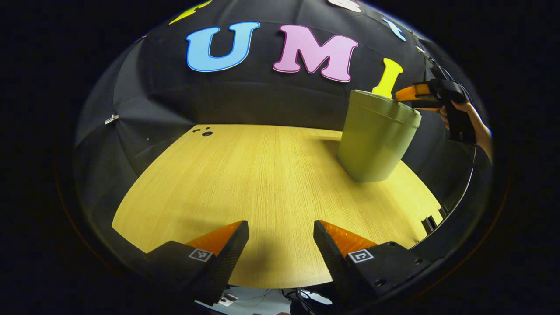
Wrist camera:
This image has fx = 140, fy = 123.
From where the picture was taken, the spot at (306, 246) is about 221 mm away.
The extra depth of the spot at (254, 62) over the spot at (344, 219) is 155 mm.
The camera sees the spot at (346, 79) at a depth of 456 mm.
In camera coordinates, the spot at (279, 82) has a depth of 507 mm.
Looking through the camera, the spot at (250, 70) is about 459 mm away.
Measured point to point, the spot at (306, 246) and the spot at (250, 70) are 681 mm apart.
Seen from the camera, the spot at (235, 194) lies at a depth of 324 mm.
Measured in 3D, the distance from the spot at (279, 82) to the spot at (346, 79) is 296 mm.
